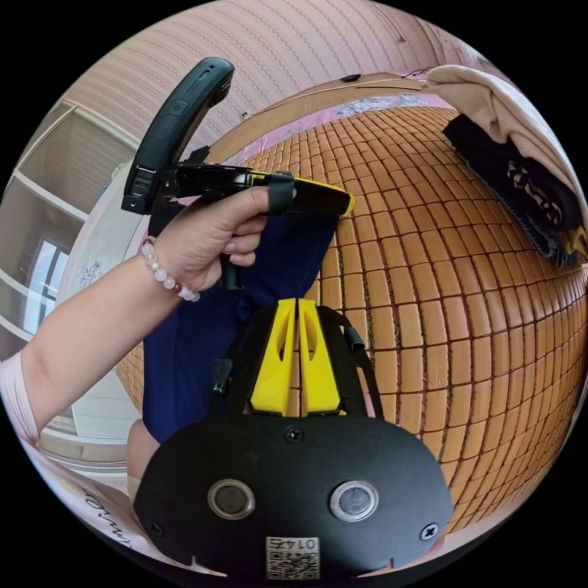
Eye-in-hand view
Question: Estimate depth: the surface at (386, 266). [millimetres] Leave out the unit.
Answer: 157

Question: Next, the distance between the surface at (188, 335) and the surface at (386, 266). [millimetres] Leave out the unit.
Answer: 322

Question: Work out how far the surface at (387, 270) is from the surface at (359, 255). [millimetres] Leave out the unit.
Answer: 35

